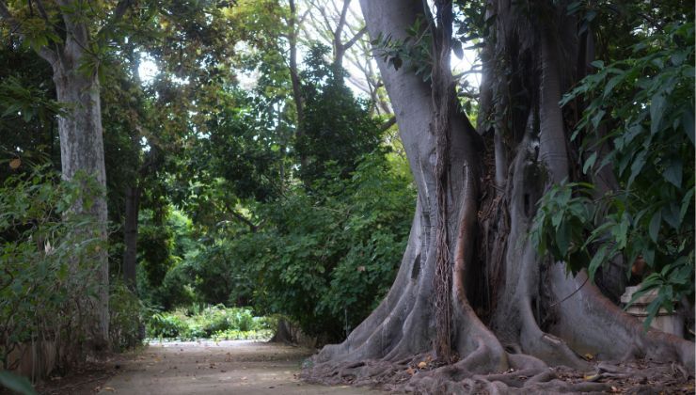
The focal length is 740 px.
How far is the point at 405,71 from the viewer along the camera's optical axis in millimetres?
10344

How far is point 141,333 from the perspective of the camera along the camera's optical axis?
720 inches

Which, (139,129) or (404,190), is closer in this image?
(404,190)

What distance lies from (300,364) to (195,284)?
76.6 ft

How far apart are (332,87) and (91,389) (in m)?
12.2

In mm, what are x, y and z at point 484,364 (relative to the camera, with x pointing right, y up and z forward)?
(1410, -1720, 7637)

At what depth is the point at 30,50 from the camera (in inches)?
656

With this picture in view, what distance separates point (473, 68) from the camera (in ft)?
32.2

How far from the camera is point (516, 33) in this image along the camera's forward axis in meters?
9.62

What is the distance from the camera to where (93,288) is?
31.2ft

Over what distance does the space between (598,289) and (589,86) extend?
4.10m

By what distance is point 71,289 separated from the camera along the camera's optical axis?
941 centimetres

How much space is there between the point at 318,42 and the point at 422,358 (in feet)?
44.0

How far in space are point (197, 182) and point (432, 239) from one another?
16294 mm

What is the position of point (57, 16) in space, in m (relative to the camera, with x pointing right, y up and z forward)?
(-5.43, 3.39, 13.86)

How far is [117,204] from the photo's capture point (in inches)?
787

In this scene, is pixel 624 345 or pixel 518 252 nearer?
pixel 624 345

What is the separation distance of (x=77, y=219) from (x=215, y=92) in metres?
10.9

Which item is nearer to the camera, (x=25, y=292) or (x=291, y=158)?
(x=25, y=292)

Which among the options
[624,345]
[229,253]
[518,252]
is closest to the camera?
[624,345]

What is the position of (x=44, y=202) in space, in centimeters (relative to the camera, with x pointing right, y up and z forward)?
(-362, -6, 885)

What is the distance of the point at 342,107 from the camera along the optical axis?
19062mm

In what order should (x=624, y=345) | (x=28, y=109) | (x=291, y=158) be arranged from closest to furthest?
1. (x=28, y=109)
2. (x=624, y=345)
3. (x=291, y=158)
